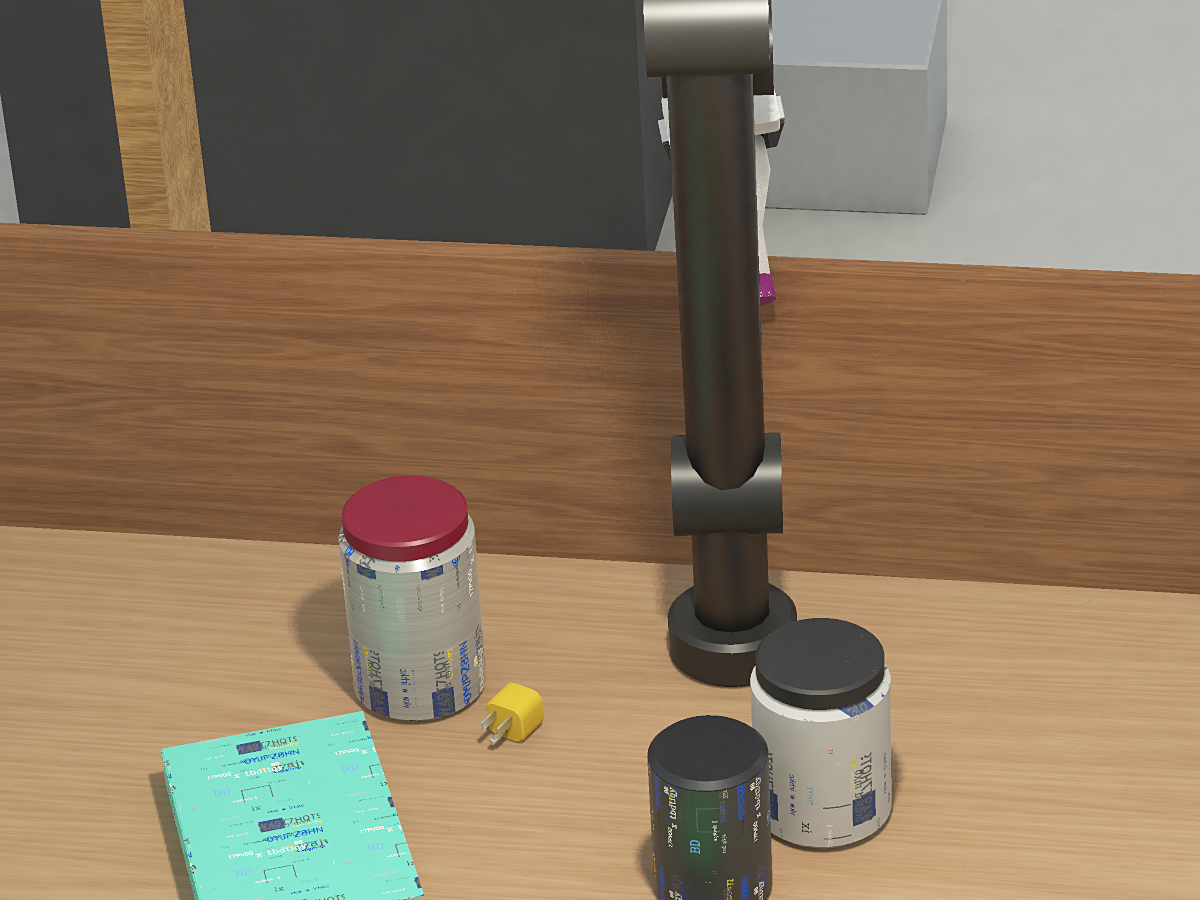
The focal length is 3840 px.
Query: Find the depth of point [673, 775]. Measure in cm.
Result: 232
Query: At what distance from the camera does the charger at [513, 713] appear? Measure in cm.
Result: 252
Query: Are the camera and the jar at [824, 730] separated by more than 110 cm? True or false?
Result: true
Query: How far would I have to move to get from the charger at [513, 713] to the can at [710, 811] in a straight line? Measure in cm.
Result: 24
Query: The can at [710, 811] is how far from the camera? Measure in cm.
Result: 232
